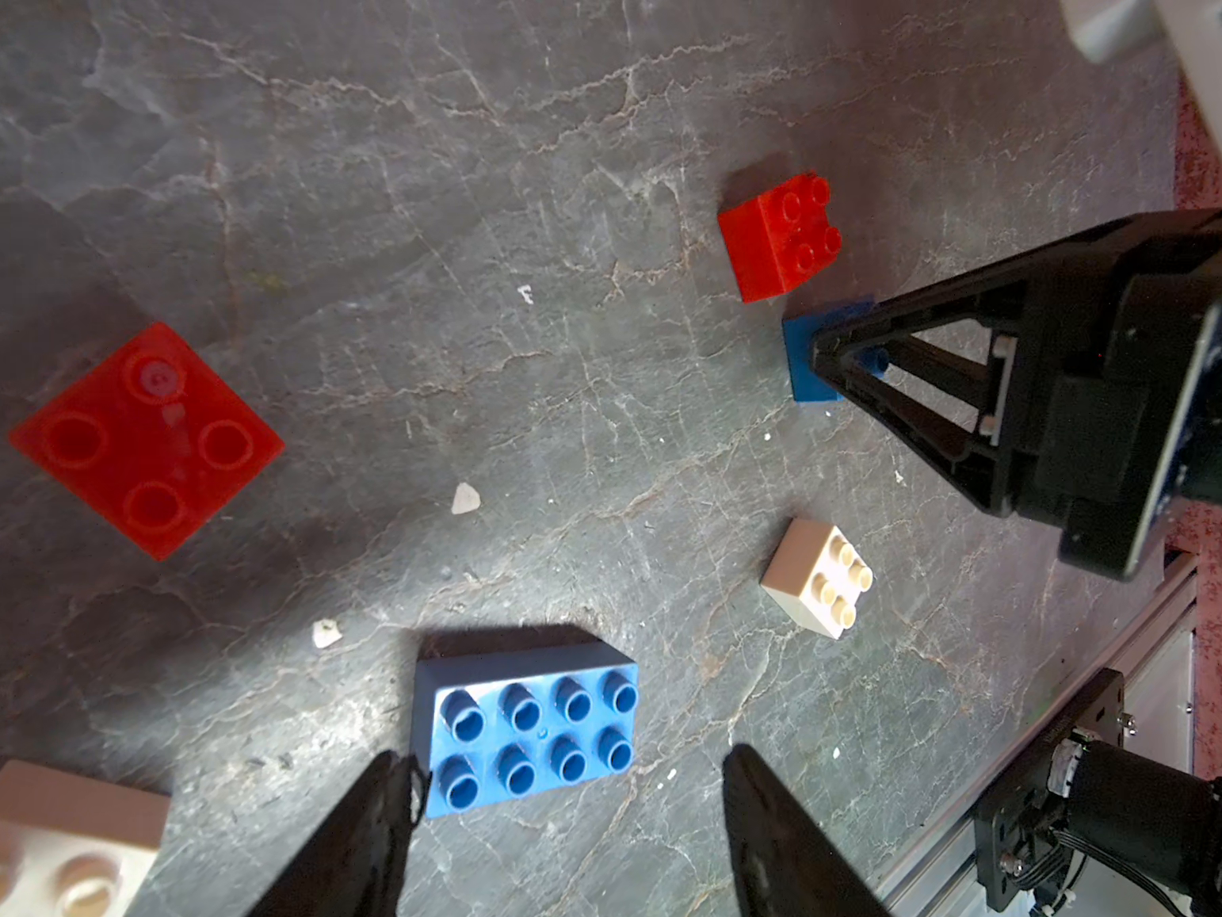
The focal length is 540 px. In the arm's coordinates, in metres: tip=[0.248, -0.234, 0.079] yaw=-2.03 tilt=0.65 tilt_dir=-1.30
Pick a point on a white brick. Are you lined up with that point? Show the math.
White brick: pixel (32, 857)
Going straight down, the gripper lands at: (464, 665)
Offset right in the picture ≈ -0.084 m
Offset up in the picture ≈ -0.016 m
Picture right, in the arm's axes = (cos(yaw), sin(yaw)) = (cos(-2.03), sin(-2.03)) = (-0.443, -0.896)
Picture up, in the arm's axes = (-sin(yaw), cos(yaw)) = (0.896, -0.443)
Move = offset right × picture right + offset up × picture up = -0.084 × (-0.443, -0.896) + (-0.016) × (0.896, -0.443) = (0.023, 0.082) m
Target = tip + move = (0.248, -0.234) + (0.023, 0.082) = (0.271, -0.152) m
Distance to move = √(0.023² + 0.082²) = 0.085 m
Lined up (within 0.02 m)? 0.085 ≥ 0.02, so no
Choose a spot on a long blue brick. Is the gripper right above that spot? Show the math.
Long blue brick: pixel (526, 732)
Going straight down, the gripper lands at: (464, 665)
Offset right in the picture ≈ 0.014 m
Offset up in the picture ≈ -0.017 m
Picture right, in the arm's axes = (cos(yaw), sin(yaw)) = (cos(-2.03), sin(-2.03)) = (-0.443, -0.896)
Picture up, in the arm's axes = (-sin(yaw), cos(yaw)) = (0.896, -0.443)
Move = offset right × picture right + offset up × picture up = 0.014 × (-0.443, -0.896) + (-0.017) × (0.896, -0.443) = (-0.021, -0.005) m
Target = tip + move = (0.248, -0.234) + (-0.021, -0.005) = (0.227, -0.239) m
Distance to move = √((-0.021)² + (-0.005)²) = 0.022 m
Lined up (within 0.02 m)? 0.022 ≥ 0.02, so no
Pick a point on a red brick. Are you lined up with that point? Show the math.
Red brick: pixel (147, 440)
Going straight down, the gripper lands at: (464, 665)
Offset right in the picture ≈ -0.065 m
Offset up in the picture ≈ 0.056 m
Picture right, in the arm's axes = (cos(yaw), sin(yaw)) = (cos(-2.03), sin(-2.03)) = (-0.443, -0.896)
Picture up, in the arm's axes = (-sin(yaw), cos(yaw)) = (0.896, -0.443)
Move = offset right × picture right + offset up × picture up = -0.065 × (-0.443, -0.896) + 0.056 × (0.896, -0.443) = (0.079, 0.033) m
Target = tip + move = (0.248, -0.234) + (0.079, 0.033) = (0.327, -0.201) m
Distance to move = √(0.079² + 0.033²) = 0.086 m
Lined up (within 0.02 m)? 0.086 ≥ 0.02, so no
